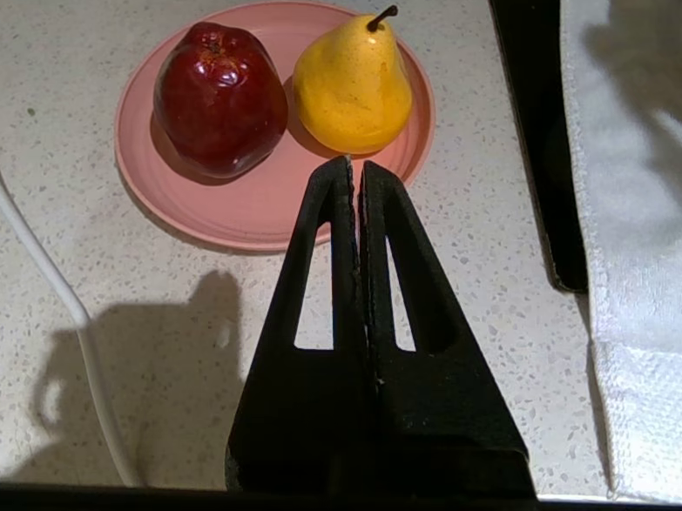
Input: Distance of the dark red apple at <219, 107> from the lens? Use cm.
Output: The camera is 28.3 cm from the dark red apple at <219, 107>.
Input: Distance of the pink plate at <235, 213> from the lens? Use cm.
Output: The camera is 32.7 cm from the pink plate at <235, 213>.
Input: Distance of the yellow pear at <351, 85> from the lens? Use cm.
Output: The camera is 29.6 cm from the yellow pear at <351, 85>.
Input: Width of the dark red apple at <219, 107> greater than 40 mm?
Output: Yes
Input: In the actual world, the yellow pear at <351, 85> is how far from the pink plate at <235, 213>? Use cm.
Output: 9.8 cm or so.
